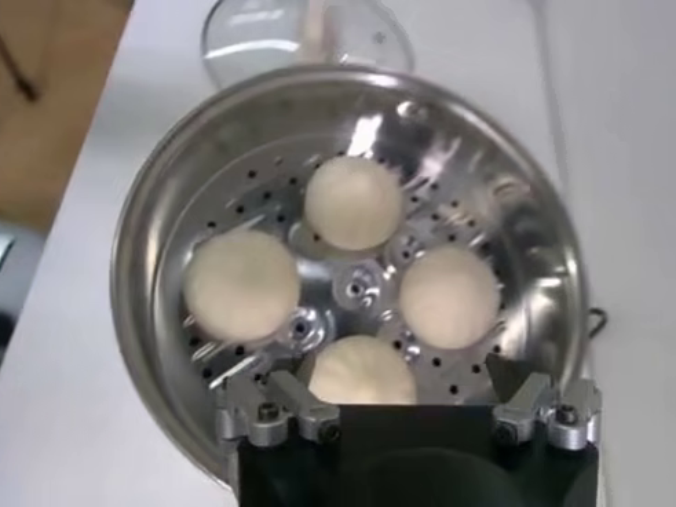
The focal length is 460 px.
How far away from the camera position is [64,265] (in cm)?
49.3

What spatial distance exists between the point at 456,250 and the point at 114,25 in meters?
1.677

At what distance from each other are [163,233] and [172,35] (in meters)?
0.423

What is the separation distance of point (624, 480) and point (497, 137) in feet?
1.276

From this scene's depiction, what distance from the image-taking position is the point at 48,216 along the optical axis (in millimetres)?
1305

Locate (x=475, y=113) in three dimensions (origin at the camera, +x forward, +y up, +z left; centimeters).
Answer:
(34.8, 10.9, -10.8)

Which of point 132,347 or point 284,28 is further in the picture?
point 284,28

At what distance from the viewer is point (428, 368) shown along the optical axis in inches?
13.38

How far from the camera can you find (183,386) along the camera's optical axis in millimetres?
308

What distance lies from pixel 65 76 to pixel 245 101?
1.456 meters

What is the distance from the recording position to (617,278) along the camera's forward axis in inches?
21.39

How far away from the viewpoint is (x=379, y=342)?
328 mm

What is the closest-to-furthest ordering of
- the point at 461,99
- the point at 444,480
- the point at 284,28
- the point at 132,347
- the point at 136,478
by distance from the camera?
the point at 444,480 < the point at 132,347 < the point at 461,99 < the point at 136,478 < the point at 284,28

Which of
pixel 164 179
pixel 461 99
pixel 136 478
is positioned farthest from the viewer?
pixel 136 478

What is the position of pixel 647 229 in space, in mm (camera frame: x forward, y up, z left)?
(580, 33, -421)

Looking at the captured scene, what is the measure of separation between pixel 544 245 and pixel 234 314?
0.227 m

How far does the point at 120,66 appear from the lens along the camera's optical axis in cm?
61.0

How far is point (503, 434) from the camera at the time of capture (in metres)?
0.145

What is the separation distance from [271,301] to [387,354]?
89 mm

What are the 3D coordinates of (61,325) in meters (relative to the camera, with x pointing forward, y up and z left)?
(0.461, -0.069, 0.263)

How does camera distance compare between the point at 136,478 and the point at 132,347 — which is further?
the point at 136,478

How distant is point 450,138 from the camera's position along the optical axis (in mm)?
378

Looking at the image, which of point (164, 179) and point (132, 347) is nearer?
point (132, 347)
